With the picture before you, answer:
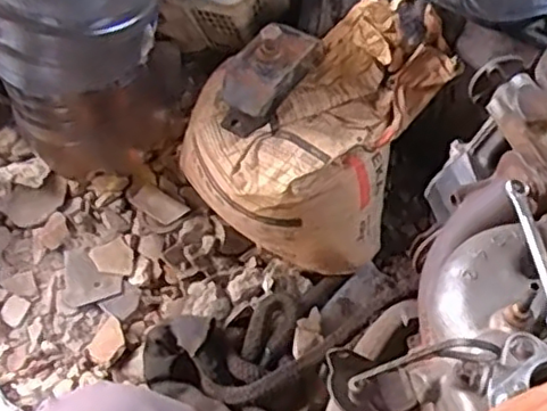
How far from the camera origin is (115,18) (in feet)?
2.977

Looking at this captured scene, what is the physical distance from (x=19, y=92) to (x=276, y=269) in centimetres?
46.2

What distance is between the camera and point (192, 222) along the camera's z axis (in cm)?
113.0

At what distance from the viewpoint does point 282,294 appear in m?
1.019

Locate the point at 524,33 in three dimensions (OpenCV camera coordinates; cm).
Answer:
(32.9, -22.4, 89.6)

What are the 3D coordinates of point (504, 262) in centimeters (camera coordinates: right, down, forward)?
(17.0, 4.2, 50.4)

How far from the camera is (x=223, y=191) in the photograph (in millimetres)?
962

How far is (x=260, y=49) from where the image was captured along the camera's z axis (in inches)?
37.05

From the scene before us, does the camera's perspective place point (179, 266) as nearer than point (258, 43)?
No

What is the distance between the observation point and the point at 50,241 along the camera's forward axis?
1141 millimetres

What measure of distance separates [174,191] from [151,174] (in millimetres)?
48

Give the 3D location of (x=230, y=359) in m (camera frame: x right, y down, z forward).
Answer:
(-0.059, 0.211, 0.951)

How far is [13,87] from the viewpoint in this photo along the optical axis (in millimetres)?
1028

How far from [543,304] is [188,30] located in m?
0.922

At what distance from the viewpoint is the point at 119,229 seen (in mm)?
1146

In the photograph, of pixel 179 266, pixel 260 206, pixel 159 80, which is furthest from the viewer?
pixel 159 80

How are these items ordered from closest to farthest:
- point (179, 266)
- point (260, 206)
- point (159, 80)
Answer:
point (260, 206)
point (179, 266)
point (159, 80)

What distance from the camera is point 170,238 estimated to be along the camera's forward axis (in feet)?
3.666

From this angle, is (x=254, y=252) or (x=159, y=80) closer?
(x=254, y=252)

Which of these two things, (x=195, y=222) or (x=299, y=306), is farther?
(x=195, y=222)

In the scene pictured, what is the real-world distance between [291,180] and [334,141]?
0.088 metres

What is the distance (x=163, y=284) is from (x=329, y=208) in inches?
12.38

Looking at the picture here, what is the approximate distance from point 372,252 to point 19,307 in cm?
55.3
